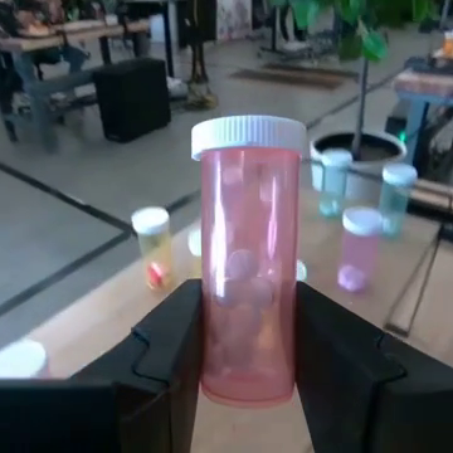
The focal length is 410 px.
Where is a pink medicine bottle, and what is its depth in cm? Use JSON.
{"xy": [246, 146], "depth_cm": 9.2}
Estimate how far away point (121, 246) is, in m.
2.14
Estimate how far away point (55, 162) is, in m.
3.11
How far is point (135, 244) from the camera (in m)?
2.13
